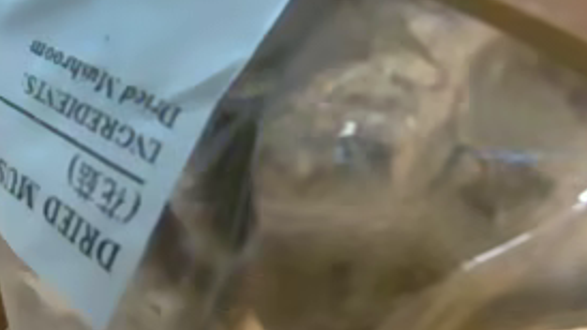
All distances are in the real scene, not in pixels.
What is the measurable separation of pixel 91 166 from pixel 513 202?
0.155 feet

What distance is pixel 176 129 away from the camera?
7.5 centimetres

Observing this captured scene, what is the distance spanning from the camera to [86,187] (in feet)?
0.248

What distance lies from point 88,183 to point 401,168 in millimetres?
35

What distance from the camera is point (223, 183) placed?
76mm

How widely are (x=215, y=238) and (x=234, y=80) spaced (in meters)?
0.018

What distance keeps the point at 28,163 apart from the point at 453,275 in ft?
0.164

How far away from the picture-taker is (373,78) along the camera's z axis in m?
0.081

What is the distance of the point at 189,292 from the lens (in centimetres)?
7.6

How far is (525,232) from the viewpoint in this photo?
3.22 inches

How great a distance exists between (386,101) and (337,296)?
23mm

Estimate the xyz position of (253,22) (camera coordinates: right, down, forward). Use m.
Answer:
(-0.005, -0.016, 0.078)

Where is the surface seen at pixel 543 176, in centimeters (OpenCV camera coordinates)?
(2.7, 0.1, 8.2)

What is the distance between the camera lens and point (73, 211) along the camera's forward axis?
0.248 ft

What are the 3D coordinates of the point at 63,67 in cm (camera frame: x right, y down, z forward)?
(-2.7, -1.1, 7.8)

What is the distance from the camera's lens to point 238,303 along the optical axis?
0.077 meters

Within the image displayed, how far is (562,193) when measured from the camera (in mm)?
82
